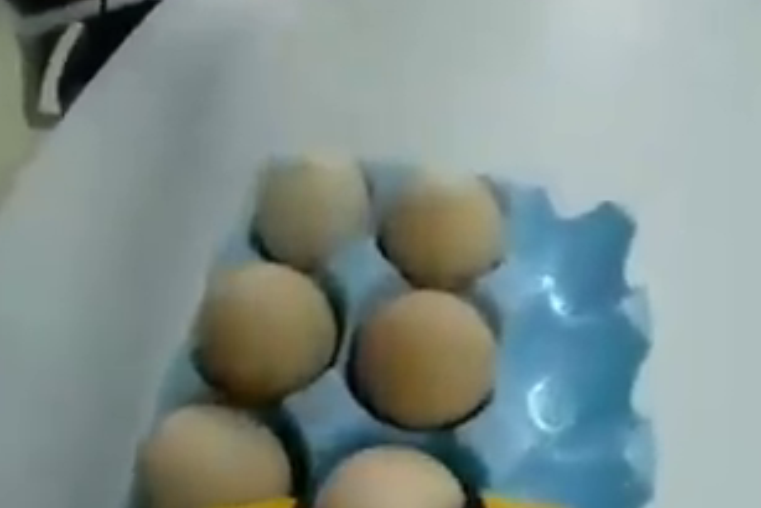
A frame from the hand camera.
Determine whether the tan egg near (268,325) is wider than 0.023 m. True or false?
true
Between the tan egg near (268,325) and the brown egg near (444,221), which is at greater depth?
The farther one is the brown egg.
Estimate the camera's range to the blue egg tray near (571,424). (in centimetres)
Maybe 14.1 cm.
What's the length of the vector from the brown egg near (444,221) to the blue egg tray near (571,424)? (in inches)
It comes to 2.8 in.
